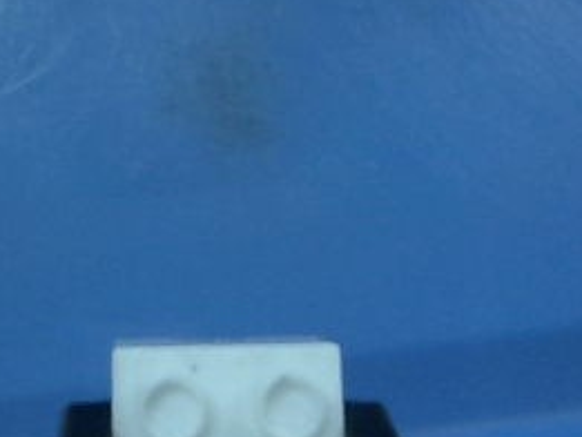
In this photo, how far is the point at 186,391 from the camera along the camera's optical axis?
0.15m

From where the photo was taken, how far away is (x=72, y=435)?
14.7 cm

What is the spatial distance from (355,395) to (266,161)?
0.05 metres

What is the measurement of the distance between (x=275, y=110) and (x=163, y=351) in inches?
3.92

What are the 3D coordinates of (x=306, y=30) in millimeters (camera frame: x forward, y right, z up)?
(239, 4, 43)

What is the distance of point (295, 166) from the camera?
0.772 ft

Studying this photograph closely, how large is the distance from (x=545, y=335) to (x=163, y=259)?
0.09 metres

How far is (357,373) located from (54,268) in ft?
0.23

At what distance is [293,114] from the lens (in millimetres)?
236

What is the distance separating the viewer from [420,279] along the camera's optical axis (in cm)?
23.9

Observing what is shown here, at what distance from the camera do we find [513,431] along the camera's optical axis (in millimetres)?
238

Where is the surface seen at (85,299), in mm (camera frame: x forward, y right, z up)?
(222, -44, -18)

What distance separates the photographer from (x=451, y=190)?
24.3 cm

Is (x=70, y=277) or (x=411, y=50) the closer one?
(x=70, y=277)

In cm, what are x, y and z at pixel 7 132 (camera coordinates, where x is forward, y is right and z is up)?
(22.2, -6.2, 1.8)

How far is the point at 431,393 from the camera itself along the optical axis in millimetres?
237

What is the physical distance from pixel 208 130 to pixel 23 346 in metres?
0.06

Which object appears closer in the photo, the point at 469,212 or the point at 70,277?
the point at 70,277

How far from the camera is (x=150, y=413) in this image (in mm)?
146
